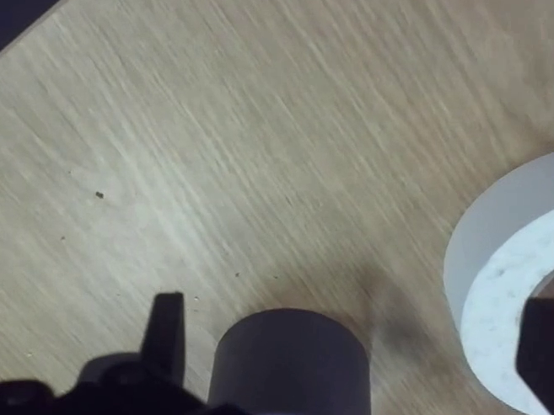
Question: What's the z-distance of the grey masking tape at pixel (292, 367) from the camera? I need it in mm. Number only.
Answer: 328

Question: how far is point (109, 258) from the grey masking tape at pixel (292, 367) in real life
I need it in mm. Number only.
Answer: 124

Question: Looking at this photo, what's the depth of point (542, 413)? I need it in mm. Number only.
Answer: 317

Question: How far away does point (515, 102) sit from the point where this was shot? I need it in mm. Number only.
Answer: 302

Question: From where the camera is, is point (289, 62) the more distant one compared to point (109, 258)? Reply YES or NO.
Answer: NO.

